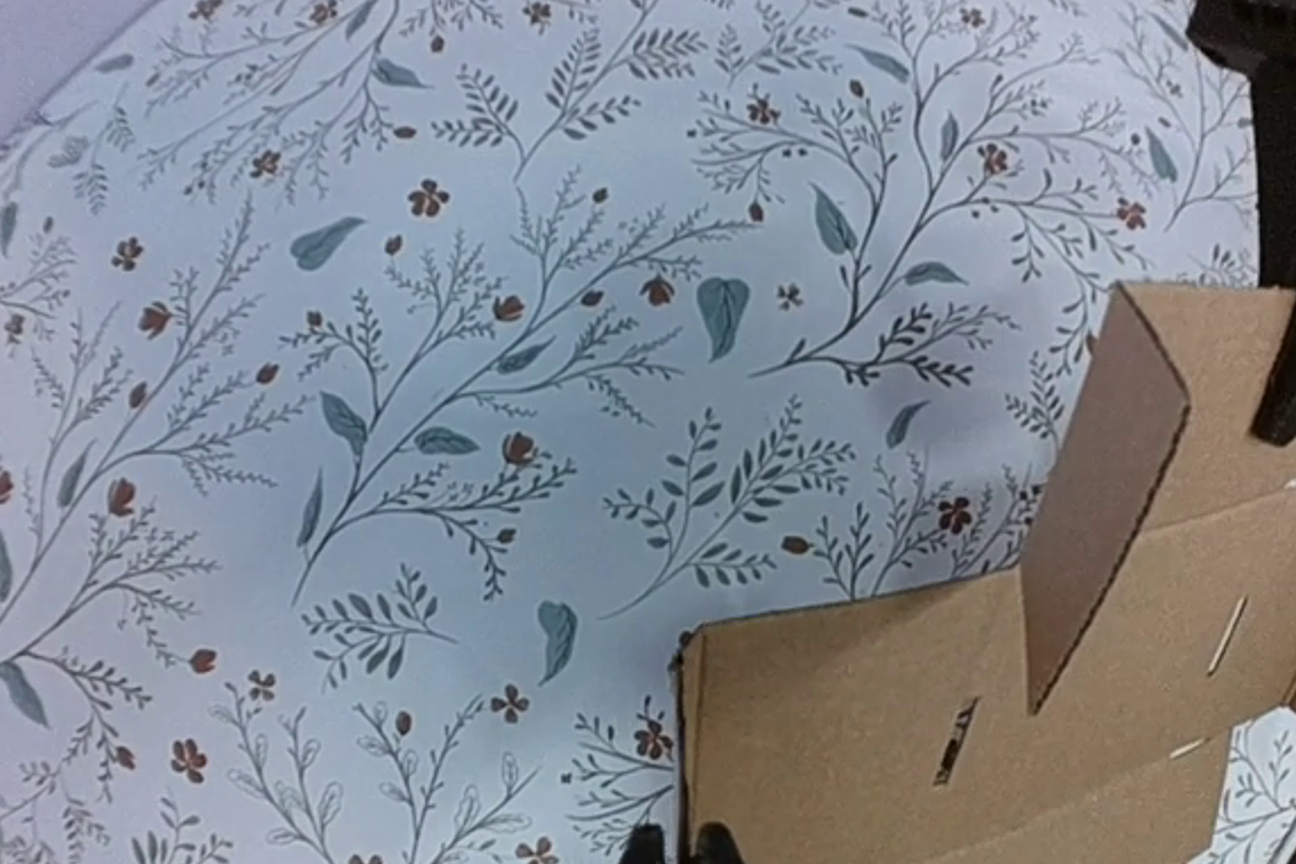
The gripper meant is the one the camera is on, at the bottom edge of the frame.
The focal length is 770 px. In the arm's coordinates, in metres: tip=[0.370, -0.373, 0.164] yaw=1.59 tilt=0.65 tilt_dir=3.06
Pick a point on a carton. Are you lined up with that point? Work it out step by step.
Carton: pixel (1005, 742)
Going straight down, the gripper lands at: (644, 719)
Error right in the image ~ 0.084 m
Error up in the image ~ 0.000 m
Image right, in the arm's axes = (cos(yaw), sin(yaw)) = (cos(1.59), sin(1.59)) = (-0.019, 1.000)
Image up, in the arm's axes = (-sin(yaw), cos(yaw)) = (-1.000, -0.019)
Move = error right * image right + error up * image up = 0.084 * (-0.019, 1.000) + 0.000 * (-1.000, -0.019) = (-0.002, 0.084) m
New position = tip + move = (0.370, -0.373) + (-0.002, 0.084) = (0.368, -0.289) m
Distance to move = sqrt((-0.002)**2 + 0.084**2) = 0.084 m
Lined up (within 0.02 m)? 0.084 >= 0.02, so no
